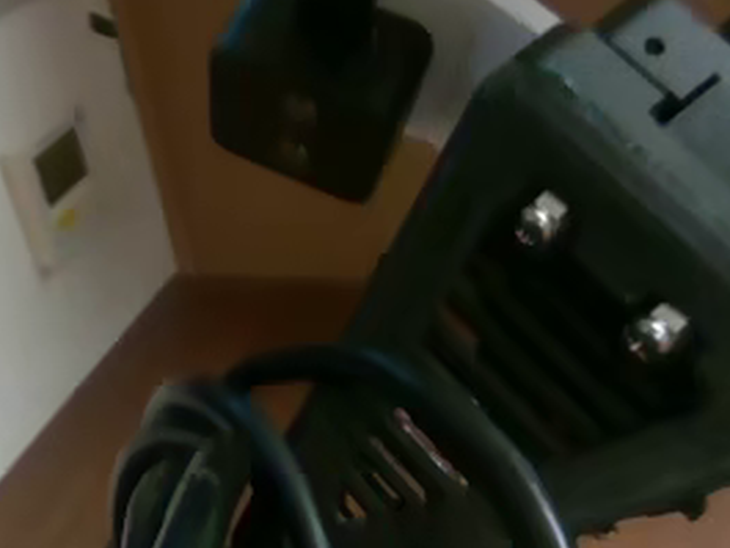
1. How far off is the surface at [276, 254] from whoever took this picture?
About 1044 mm.
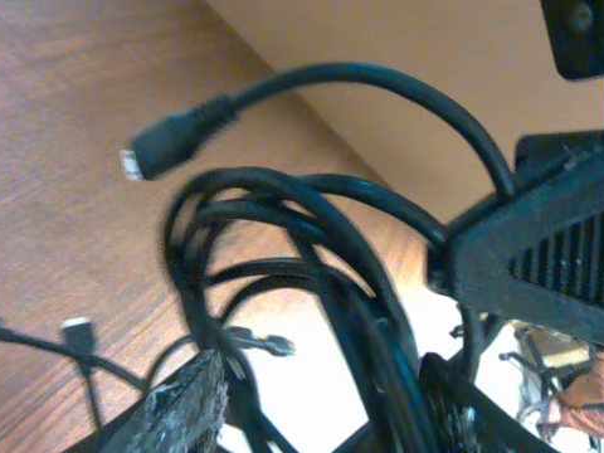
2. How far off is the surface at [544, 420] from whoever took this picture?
About 2247 mm.
